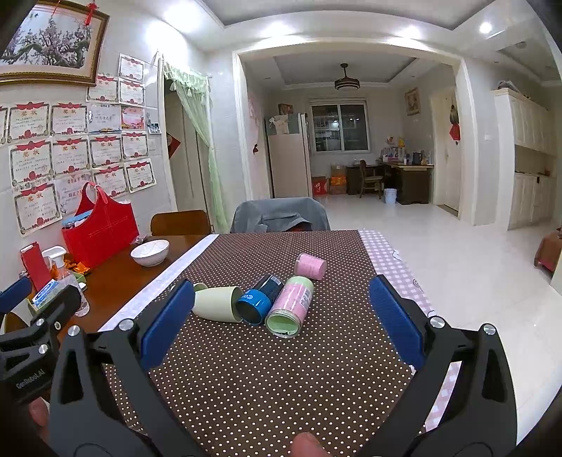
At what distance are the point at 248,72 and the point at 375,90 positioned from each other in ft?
10.377

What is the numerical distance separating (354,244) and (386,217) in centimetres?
264.6

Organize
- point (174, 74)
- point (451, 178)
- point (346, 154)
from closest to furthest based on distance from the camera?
point (174, 74) < point (451, 178) < point (346, 154)

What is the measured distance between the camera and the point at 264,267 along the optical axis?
648mm

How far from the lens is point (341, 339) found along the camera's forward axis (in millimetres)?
347

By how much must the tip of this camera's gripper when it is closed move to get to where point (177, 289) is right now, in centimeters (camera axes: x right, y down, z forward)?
(-5.2, -0.2, -3.6)

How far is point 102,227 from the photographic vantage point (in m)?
0.753

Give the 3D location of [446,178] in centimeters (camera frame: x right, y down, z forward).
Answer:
(301.8, -71.9, 307.9)

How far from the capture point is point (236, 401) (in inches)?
9.25

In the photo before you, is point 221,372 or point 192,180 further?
point 192,180

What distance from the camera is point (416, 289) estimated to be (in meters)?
0.435

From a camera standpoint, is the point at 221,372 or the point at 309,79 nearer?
the point at 221,372

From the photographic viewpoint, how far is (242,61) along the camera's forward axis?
2.297 m

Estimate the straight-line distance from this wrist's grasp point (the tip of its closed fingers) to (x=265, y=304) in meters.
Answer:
0.310

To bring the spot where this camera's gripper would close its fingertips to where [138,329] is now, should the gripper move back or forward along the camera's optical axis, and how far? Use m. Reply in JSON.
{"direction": "back", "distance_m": 0.066}

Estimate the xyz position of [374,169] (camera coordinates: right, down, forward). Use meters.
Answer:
(2.071, -1.086, 4.435)

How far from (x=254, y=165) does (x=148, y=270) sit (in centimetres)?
239.0

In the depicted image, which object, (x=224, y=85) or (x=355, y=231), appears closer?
(x=355, y=231)

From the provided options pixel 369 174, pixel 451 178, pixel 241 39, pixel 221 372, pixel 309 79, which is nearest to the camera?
pixel 221 372

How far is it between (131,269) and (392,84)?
5.364 meters

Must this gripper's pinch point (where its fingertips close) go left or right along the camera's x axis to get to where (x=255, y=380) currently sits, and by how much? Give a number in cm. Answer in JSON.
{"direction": "left", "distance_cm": 4.4}

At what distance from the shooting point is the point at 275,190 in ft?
13.608

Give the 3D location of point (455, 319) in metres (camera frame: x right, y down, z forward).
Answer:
(1.171, 0.683, 0.994)

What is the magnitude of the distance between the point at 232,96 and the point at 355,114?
132.83 inches

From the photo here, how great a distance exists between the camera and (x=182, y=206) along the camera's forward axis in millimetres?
2487

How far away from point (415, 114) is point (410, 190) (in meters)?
1.705

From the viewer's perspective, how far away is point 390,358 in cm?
27.7
